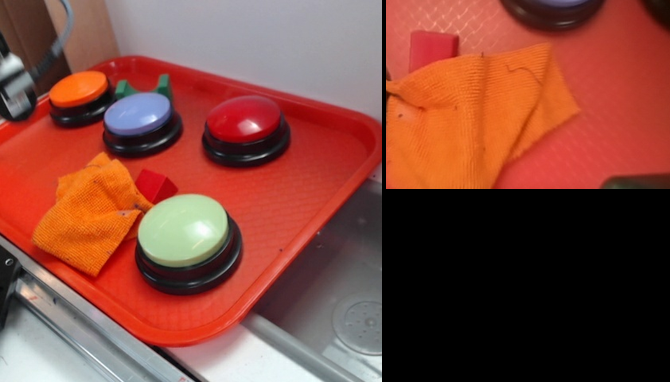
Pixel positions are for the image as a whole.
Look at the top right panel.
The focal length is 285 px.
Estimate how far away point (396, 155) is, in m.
0.205
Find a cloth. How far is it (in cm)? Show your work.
Position in the image: (469, 129)
Edge pixels: (387, 151), (562, 125)
Size in the image = √((562 - 387)² + (151 - 125)²) = 177 px
Real size ≈ 13.2 cm
Depth = focal length × real size / size in the image = 285 × 13.2 / 177 = 21.3 cm
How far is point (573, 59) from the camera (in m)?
0.223
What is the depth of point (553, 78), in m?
0.216
